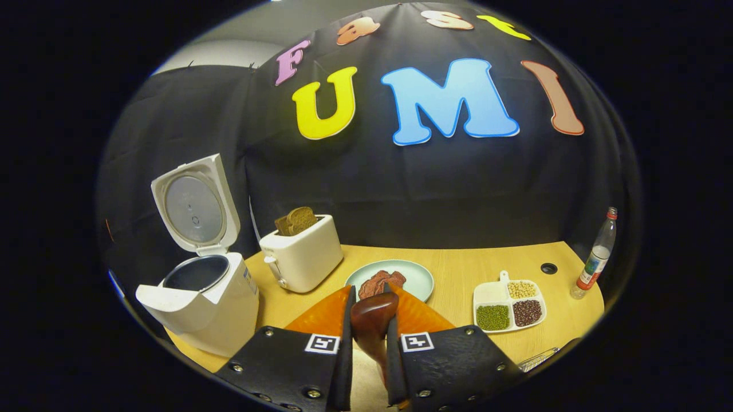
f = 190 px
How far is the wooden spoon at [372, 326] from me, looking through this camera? ~85 millimetres
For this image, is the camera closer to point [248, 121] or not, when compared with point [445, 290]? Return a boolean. false
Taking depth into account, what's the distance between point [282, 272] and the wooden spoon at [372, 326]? ~386 millimetres
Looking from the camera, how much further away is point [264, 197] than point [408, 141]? ~382 millimetres
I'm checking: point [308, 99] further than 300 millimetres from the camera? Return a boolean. true
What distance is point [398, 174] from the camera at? ~523 millimetres
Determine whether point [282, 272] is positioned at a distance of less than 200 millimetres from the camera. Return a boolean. false
